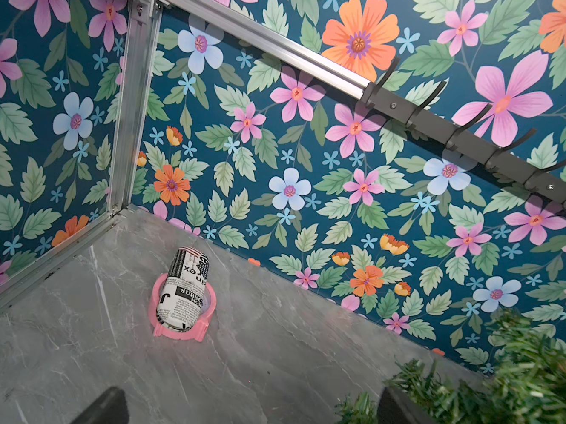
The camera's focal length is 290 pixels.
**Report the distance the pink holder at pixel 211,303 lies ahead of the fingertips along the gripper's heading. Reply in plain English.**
About 0.314 meters along the axis.

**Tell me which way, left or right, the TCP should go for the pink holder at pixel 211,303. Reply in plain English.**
That's left.

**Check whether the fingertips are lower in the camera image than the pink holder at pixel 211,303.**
Yes.

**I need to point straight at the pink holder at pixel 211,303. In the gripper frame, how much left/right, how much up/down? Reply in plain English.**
Move 0.078 meters to the left and 0.214 meters down.

